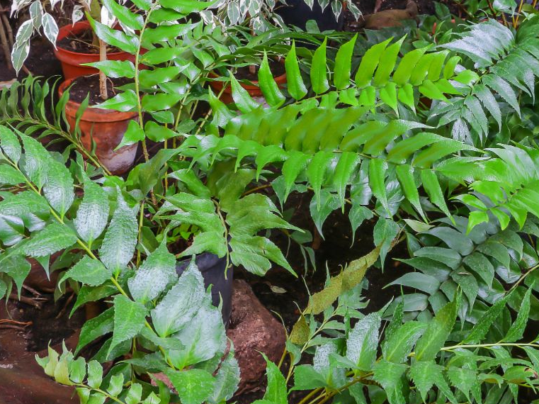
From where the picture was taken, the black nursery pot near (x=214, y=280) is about 1.5 meters away.
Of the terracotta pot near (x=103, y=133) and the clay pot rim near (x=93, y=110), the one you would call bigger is the terracotta pot.
